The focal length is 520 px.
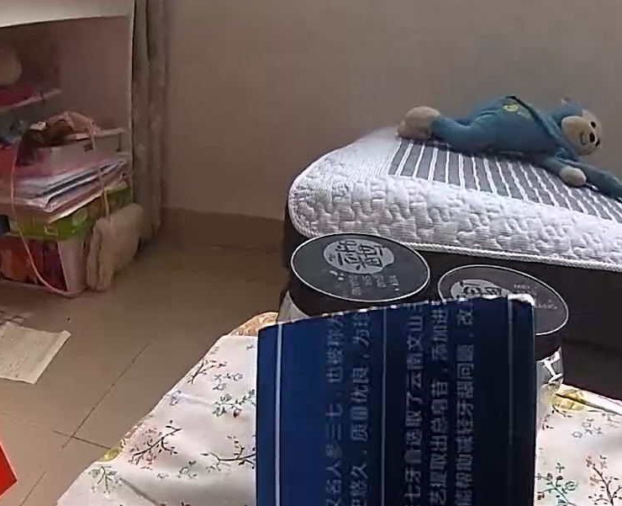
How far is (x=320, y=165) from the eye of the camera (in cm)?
73.9

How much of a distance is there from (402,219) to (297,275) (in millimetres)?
324

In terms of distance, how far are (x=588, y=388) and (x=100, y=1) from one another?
117.1 cm

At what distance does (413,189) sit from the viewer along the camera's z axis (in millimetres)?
641

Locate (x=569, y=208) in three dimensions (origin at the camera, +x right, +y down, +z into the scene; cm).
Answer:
(33.5, -7.0, 62.5)

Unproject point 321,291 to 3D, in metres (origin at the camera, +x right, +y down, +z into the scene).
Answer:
(0.006, 0.023, 0.305)

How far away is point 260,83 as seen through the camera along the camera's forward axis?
1213mm

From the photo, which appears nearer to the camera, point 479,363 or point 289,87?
point 479,363

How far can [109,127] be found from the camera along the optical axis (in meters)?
1.220

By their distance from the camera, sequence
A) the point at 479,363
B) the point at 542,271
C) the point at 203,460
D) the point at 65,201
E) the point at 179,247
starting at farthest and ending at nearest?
the point at 179,247, the point at 65,201, the point at 542,271, the point at 203,460, the point at 479,363

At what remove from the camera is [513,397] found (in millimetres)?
67

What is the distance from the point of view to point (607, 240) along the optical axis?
55.9 centimetres

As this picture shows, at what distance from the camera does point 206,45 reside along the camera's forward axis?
120.6cm

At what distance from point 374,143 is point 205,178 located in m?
0.626

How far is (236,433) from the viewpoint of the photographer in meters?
0.406

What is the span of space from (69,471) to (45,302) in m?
0.543

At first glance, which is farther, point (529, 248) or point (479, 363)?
point (529, 248)

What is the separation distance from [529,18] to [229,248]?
3.033ft

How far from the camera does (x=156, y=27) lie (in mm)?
1162

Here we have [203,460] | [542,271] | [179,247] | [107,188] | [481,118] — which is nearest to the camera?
[203,460]

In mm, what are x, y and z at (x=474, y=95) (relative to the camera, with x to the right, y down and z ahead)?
(351, -366, 1095)

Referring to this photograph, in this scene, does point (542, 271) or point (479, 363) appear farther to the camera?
point (542, 271)

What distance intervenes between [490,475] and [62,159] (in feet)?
3.674
